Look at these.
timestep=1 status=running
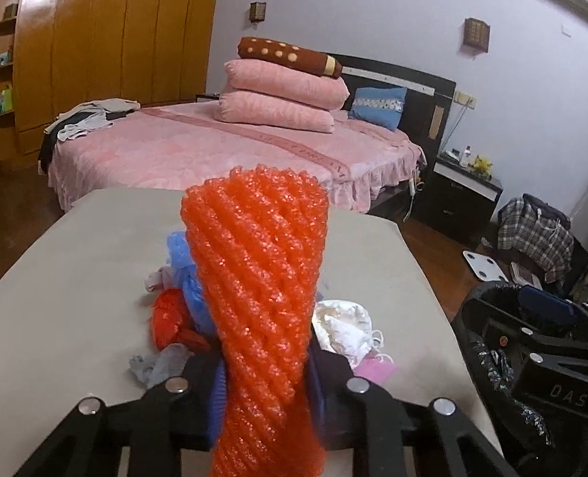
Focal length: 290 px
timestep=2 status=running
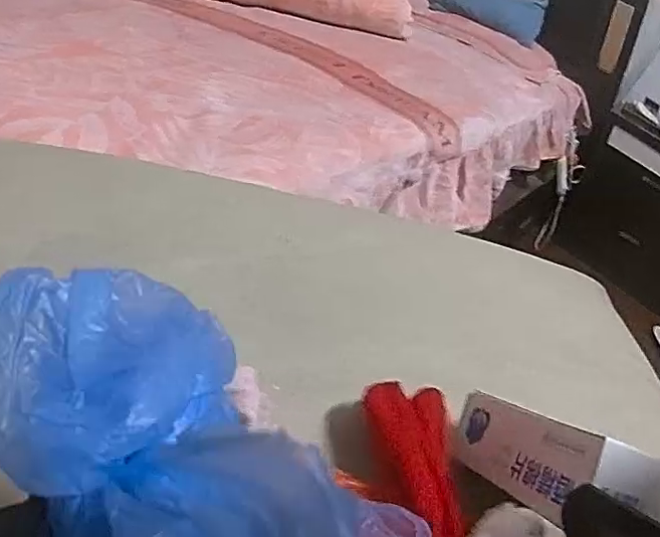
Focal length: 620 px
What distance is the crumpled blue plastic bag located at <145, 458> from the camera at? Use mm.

85 mm

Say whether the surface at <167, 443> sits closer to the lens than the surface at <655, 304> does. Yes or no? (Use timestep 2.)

Yes

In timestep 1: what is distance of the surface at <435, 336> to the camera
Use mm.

292 mm

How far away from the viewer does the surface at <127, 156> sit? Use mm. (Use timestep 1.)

757 mm

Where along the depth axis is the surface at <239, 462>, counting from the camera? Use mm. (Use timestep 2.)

84 mm

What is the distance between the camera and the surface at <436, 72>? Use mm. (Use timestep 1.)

1743 mm

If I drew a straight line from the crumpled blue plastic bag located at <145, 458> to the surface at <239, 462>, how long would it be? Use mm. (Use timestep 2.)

15 mm

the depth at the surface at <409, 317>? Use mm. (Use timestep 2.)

359 mm

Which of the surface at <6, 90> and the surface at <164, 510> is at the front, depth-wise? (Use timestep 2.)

The surface at <164, 510>

